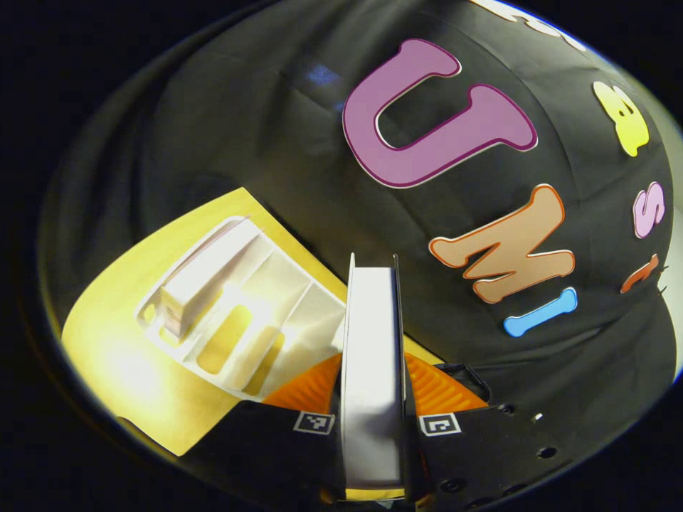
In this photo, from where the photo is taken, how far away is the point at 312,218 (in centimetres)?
53.8

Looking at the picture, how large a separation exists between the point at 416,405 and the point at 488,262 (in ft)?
1.559

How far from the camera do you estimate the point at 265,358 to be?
40.1 centimetres

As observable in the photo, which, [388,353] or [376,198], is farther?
[376,198]

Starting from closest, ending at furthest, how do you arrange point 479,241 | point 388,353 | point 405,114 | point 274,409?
point 274,409, point 388,353, point 405,114, point 479,241

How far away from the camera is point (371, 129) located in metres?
0.340

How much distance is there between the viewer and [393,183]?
0.353 m

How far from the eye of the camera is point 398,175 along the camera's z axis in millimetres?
342

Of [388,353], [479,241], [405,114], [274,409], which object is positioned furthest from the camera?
[479,241]

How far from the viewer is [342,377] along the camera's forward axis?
0.100 metres

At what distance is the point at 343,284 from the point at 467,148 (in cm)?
51.8

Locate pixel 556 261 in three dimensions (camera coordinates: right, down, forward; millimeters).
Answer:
(507, 12, 361)

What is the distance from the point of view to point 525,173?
289mm

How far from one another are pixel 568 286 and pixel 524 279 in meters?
0.166

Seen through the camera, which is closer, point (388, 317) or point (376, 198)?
point (388, 317)

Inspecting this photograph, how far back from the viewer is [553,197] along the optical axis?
0.281 m

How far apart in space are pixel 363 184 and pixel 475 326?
1.909ft

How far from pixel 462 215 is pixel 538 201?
6.66 inches

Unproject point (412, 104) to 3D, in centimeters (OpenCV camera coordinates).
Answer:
(10.3, -28.4, 28.2)

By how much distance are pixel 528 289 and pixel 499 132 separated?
1.528 ft

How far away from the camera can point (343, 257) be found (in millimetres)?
588

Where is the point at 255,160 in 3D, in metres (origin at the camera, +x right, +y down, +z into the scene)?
(-0.211, -0.253, 0.470)
